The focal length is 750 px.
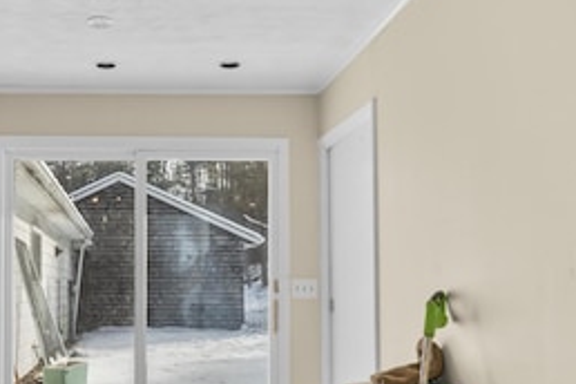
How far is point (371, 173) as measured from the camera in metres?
4.10

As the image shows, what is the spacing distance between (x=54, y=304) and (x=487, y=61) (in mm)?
3097

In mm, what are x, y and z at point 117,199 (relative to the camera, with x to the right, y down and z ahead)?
(-1124, 47, 4857)

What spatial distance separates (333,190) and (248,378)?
133 cm

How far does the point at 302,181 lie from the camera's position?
198 inches

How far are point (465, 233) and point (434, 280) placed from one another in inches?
14.0

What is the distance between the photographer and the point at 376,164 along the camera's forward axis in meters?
3.95

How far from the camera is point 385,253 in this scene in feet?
12.5

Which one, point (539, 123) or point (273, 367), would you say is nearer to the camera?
point (539, 123)

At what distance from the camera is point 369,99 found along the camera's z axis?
4.11m

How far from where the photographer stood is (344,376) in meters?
4.62

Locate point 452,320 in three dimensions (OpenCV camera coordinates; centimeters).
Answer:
(62, 51, 307)

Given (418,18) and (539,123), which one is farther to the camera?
(418,18)

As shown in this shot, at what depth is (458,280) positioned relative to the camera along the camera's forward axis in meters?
3.02

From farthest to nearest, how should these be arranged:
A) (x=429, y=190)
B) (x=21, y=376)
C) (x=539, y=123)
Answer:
(x=21, y=376) → (x=429, y=190) → (x=539, y=123)

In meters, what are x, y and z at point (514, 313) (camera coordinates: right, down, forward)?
(0.71, 0.40, 2.61)

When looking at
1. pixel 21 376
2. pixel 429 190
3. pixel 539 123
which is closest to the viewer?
pixel 539 123

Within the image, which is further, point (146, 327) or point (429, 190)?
point (146, 327)

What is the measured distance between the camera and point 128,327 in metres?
4.76

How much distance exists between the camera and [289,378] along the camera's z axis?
484 cm

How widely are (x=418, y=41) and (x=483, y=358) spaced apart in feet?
4.60

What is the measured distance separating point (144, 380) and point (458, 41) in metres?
2.88

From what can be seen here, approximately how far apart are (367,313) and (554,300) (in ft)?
6.15
